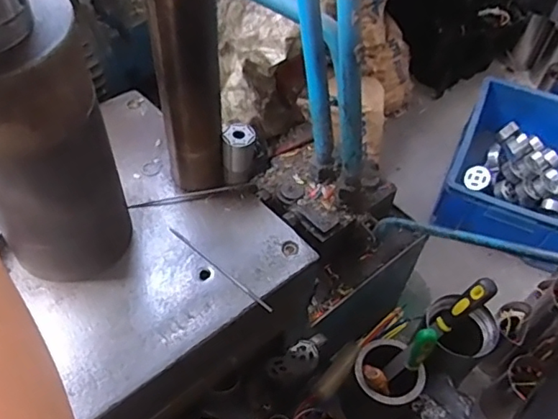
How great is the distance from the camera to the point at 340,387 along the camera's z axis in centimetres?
92.3

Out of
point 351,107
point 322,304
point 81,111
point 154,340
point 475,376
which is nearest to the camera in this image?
point 81,111

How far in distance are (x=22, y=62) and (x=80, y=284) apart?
25.4 cm

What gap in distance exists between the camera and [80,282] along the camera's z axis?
0.564 meters

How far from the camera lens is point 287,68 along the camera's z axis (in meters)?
0.894

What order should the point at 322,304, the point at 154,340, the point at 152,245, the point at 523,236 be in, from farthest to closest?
the point at 523,236 > the point at 322,304 > the point at 152,245 > the point at 154,340

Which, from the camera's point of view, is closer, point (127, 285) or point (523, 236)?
point (127, 285)

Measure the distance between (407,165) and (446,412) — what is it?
26.47 inches

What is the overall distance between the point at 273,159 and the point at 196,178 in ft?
0.745

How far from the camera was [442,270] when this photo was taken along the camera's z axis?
1.130m

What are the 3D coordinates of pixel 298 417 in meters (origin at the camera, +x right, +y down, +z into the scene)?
(0.032, 0.359, 0.864)

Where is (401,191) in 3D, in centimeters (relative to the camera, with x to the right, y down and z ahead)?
(30.8, -3.8, 136.4)

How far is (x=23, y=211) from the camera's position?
482mm

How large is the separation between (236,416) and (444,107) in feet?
3.418

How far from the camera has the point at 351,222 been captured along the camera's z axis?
77.0 cm

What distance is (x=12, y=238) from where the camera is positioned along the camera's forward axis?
1.737 feet

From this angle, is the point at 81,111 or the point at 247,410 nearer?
the point at 81,111

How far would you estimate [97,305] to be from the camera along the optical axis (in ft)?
1.794

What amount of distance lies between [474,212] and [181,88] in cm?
77.5

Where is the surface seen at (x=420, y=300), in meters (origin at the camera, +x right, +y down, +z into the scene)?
(0.304, 0.201, 1.130)

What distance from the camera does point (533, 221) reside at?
1.091 meters

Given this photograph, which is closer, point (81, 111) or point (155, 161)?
point (81, 111)

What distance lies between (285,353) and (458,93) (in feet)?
3.626
